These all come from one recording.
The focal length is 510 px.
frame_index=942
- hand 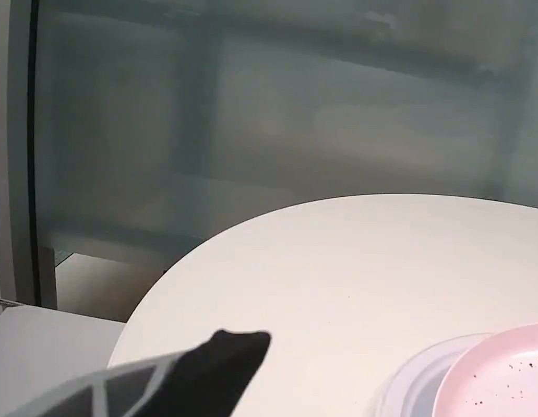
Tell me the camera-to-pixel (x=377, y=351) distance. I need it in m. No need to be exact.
0.39
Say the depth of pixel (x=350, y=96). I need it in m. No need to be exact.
0.90
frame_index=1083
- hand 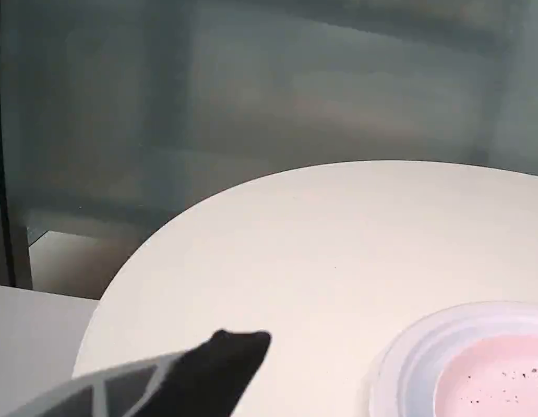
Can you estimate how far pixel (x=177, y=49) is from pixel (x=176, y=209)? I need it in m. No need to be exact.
0.30
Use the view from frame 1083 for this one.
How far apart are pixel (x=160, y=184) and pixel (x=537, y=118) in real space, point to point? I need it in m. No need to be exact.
0.71
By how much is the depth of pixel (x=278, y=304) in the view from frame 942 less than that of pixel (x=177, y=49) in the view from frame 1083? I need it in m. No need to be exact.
0.46
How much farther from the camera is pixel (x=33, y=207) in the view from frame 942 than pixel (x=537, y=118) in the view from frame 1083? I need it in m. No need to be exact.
0.26
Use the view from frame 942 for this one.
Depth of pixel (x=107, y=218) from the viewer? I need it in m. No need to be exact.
1.09
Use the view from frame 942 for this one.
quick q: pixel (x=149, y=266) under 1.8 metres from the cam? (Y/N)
Y
